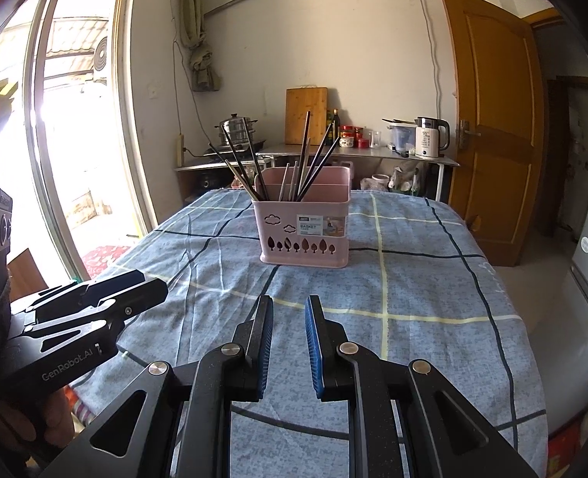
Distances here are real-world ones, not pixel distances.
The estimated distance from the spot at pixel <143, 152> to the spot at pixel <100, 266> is 3.9 feet.
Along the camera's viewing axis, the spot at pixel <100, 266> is 5.3 feet out.
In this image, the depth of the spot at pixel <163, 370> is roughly 0.2 feet.
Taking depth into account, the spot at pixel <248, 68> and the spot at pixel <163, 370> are 6.6 feet apart.
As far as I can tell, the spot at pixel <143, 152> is 4.0 feet from the camera.
